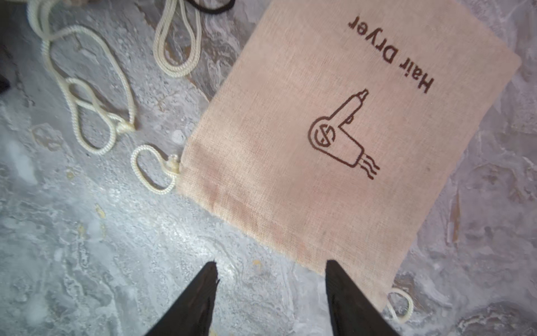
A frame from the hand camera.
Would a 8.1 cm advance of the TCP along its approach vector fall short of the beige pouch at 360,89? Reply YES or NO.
YES
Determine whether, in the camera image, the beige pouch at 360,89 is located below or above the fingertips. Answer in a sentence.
In the camera image, the beige pouch at 360,89 is above the fingertips.
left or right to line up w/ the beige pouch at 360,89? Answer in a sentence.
Horizontally, the beige pouch at 360,89 is offset from the gripper to the right.
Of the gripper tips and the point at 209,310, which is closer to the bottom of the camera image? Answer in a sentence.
The point at 209,310 is nearer the bottom of the camera image than the gripper tips.
